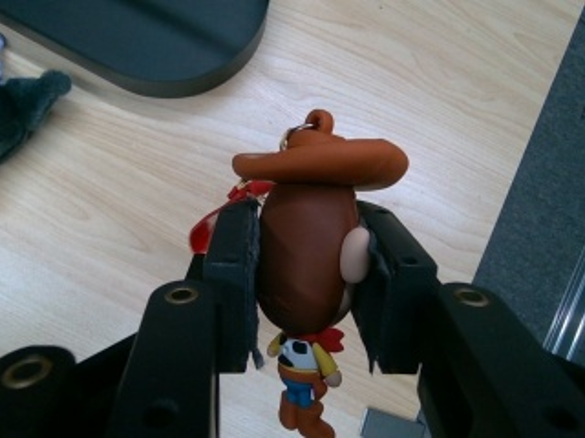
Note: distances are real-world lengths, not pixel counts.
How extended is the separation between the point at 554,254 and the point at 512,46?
0.890 metres

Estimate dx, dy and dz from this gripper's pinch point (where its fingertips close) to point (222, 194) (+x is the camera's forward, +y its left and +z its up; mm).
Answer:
(175, 54, 24)

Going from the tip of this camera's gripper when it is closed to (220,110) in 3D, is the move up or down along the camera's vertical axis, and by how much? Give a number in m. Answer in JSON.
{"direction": "up", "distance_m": 0.087}

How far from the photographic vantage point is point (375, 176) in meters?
0.091

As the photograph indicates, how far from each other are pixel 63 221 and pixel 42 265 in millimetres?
33

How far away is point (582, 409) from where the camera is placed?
0.051 metres

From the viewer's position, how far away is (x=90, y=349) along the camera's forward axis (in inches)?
10.37

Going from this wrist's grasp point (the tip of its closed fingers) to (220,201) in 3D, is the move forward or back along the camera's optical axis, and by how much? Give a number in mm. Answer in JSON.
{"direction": "forward", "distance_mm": 174}

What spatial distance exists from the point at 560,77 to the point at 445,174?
103.1 centimetres

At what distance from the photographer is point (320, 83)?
1.007 feet

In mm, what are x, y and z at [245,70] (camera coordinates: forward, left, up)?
(299, 36, 113)

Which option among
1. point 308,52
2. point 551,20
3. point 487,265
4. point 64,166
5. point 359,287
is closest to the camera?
point 359,287

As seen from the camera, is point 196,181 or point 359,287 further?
point 196,181

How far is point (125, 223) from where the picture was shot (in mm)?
275

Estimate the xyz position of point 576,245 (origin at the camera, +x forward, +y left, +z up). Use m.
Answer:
(1.054, -0.726, -0.068)

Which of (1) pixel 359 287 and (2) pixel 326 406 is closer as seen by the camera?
(1) pixel 359 287

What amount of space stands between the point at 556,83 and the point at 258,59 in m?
1.094

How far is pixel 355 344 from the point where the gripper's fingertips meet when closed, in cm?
20.4

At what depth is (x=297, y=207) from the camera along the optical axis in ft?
0.305

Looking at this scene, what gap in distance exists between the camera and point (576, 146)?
1076 millimetres

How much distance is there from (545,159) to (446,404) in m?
1.188

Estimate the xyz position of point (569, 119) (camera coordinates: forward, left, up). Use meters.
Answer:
(1.081, -0.726, 0.262)

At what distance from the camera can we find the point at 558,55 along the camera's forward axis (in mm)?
342

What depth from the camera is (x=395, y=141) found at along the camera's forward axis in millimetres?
312

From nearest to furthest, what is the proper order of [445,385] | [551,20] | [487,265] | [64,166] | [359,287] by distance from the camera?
[445,385] < [359,287] < [64,166] < [551,20] < [487,265]

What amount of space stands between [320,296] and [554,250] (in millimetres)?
1162
